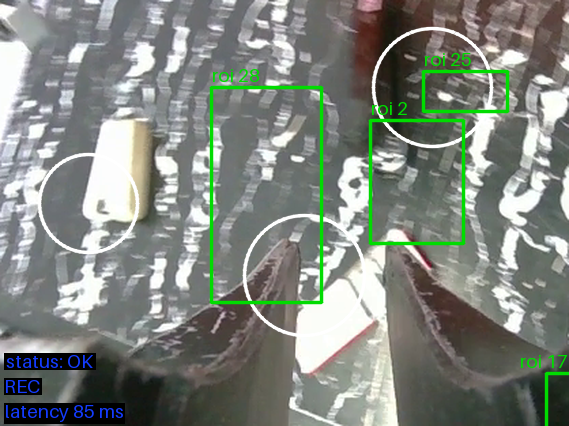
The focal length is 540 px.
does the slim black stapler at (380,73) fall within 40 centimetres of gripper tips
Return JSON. {"answer": true}
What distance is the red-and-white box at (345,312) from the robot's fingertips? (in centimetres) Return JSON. {"answer_cm": 25.8}
